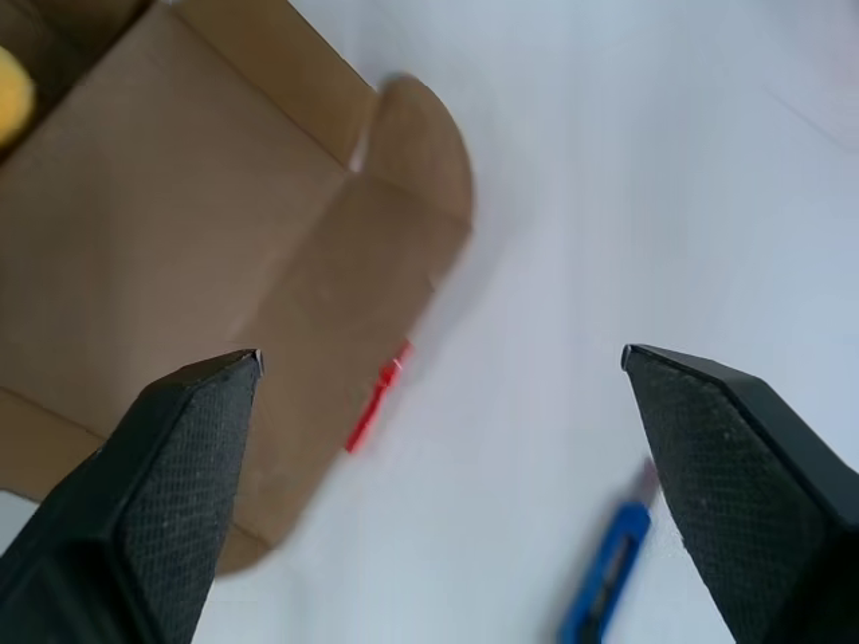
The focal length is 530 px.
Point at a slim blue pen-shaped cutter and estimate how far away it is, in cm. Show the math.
Pixel: (588, 616)
Endpoints: (598, 549), (633, 563)
Apparent size = √((633 - 598)² + (563 - 549)²) = 38 px
True size ≈ 1.4 cm
Depth = focal length × true size / apparent size = 530 × 1.4 / 38 = 19.5 cm
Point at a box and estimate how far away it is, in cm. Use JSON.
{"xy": [251, 108], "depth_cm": 22.8}
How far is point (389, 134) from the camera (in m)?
0.236
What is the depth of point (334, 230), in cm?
23.3
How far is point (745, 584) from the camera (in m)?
0.067
